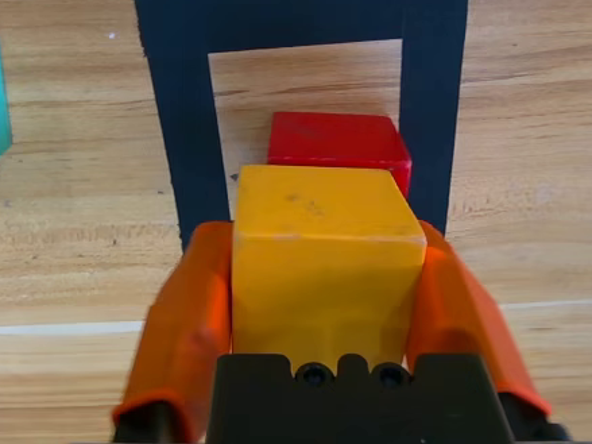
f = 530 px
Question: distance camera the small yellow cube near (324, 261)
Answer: It's 12 cm away.

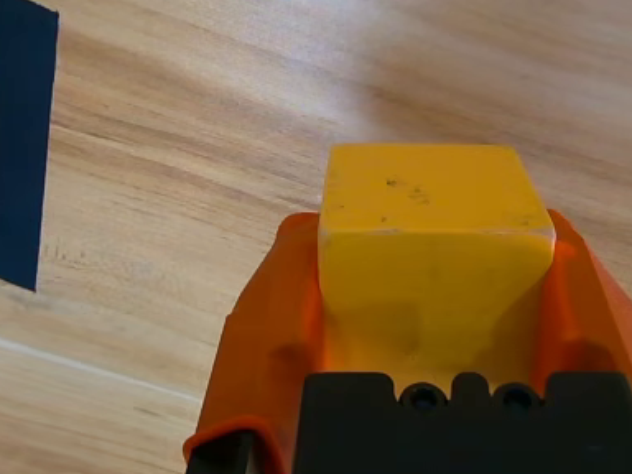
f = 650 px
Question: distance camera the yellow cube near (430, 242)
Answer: It's 11 cm away.

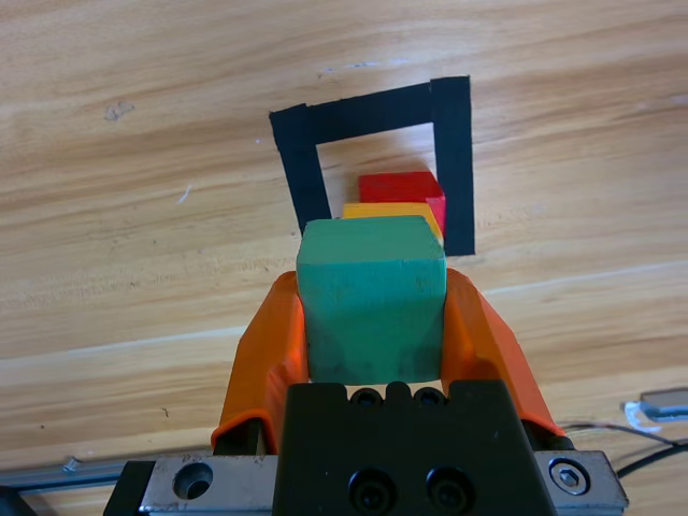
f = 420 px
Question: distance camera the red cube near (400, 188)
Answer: It's 21 cm away.

